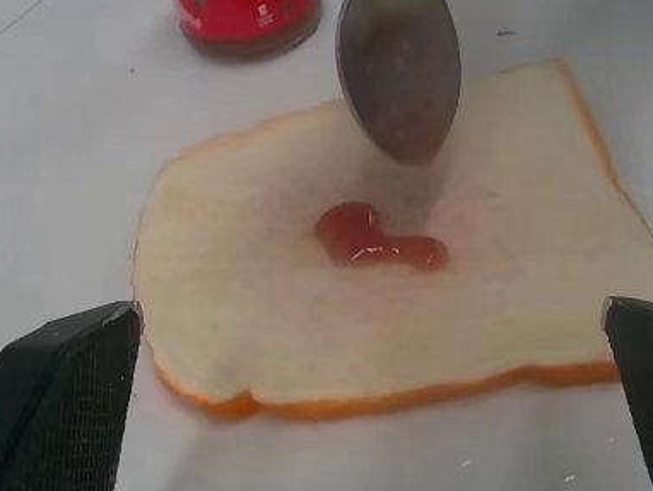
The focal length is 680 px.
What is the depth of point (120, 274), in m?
0.199
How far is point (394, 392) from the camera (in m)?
0.148
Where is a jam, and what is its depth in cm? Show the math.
Position in the image: (349, 233)
Edges: (314, 230), (437, 240)
Apparent size = sqrt((437 - 314)^2 + (240 - 230)^2) = 123 px
True size ≈ 3.2 cm
Depth = focal length * true size / apparent size = 680 * 3.2 / 123 = 17.7 cm
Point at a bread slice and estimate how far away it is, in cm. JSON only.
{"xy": [258, 325], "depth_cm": 16.4}
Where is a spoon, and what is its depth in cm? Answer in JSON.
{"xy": [399, 69], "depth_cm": 14.2}
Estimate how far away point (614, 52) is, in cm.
22.1
